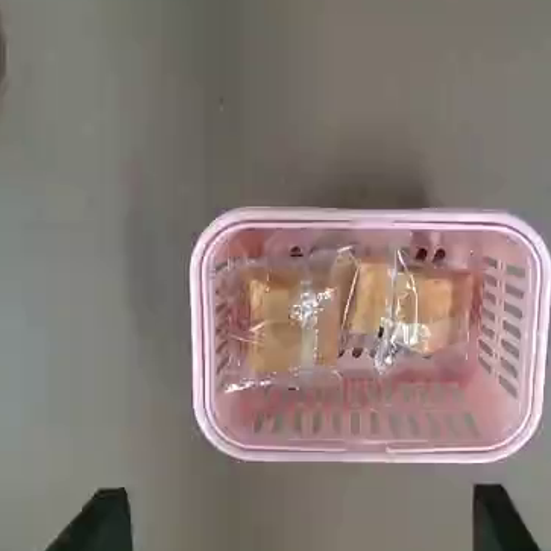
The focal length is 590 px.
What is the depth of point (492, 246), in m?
0.55
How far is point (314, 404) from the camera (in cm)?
55.0
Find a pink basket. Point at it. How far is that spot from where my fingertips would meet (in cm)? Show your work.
Where the fingertips would meet: pixel (306, 489), depth ≈ 15.6 cm
Pink basket: pixel (371, 454), depth ≈ 45.7 cm
Ahead = object depth - fingertip depth = 45.7 - 15.6 = 30.1 cm
Right of the fingertips ≈ 3.4 cm
Down from the fingertips ≈ 7.8 cm
Straight-line distance = sqrt(ahead^2 + right^2 + down^2) = sqrt(30.1^2 + 3.4^2 + 7.8^2) = 31.3 cm
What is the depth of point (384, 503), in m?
0.63
